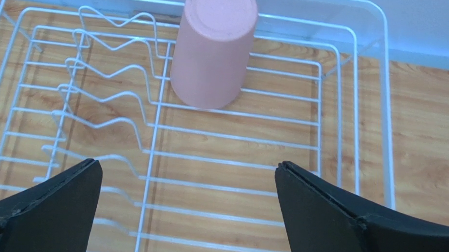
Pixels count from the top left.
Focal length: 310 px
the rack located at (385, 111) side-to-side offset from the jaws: right: 6.9 inches
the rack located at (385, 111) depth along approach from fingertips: 4.2 inches
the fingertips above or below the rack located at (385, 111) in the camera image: below
